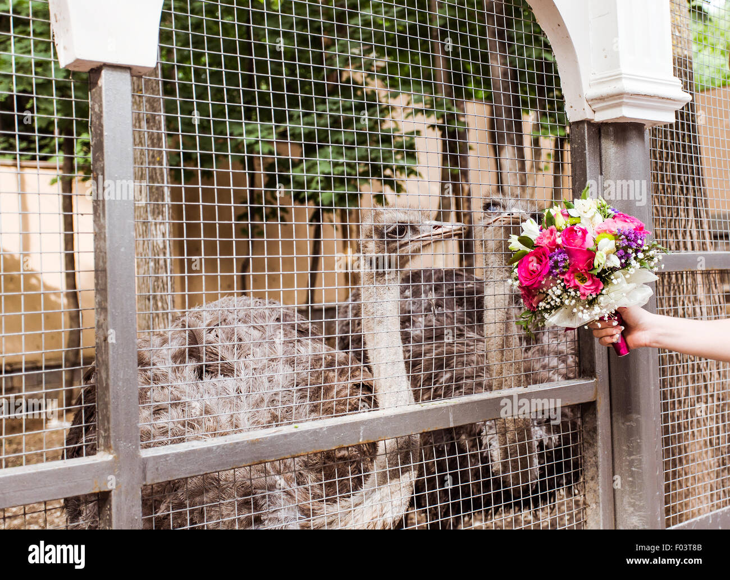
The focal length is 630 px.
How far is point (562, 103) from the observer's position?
3.98 meters

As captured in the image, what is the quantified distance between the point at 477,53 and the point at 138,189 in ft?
11.0

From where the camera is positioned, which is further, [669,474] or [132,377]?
[669,474]

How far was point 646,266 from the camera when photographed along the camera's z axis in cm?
242

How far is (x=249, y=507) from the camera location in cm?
281

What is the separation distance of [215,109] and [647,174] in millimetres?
4625

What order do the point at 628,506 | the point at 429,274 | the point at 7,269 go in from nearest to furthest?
1. the point at 628,506
2. the point at 429,274
3. the point at 7,269

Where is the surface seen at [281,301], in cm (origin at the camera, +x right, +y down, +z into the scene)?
(-36, 5, 275)

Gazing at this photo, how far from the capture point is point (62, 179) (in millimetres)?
7102

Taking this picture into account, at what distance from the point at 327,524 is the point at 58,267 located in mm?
7581

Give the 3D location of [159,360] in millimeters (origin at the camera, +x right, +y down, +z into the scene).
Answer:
(-1068, 367, 3283)

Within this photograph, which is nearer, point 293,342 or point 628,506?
point 628,506

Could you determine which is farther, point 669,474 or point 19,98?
point 19,98

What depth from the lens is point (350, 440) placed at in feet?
8.05

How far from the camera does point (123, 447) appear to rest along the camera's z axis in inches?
78.1

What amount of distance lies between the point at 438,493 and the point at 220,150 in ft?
17.9

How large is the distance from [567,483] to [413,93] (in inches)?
95.0

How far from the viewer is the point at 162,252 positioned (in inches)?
201

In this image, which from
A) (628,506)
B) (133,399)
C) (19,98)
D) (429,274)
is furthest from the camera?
(19,98)

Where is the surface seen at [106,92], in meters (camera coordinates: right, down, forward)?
(-0.82, -0.63, 2.00)

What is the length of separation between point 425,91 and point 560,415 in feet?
14.0
